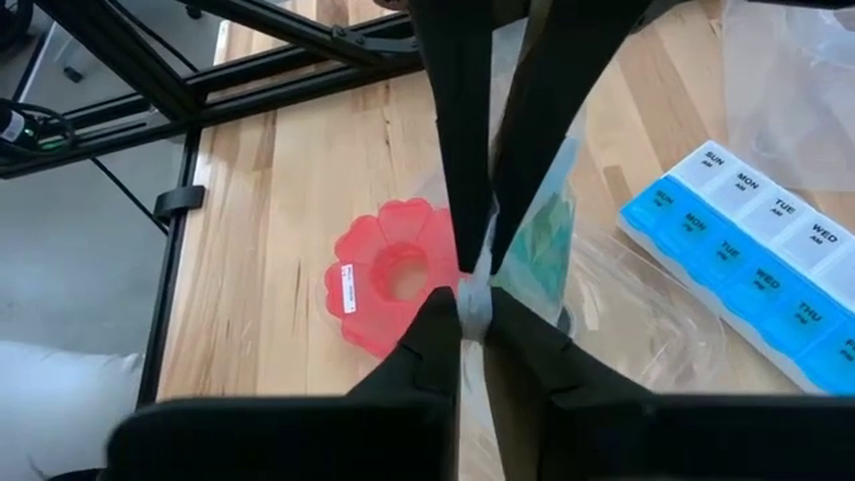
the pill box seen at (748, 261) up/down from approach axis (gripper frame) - Down 54 millimeters.
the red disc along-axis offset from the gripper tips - 213 millimeters.
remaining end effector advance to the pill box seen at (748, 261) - 156 millimeters.
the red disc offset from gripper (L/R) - Left 39 millimeters.
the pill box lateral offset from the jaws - Right 196 millimeters.
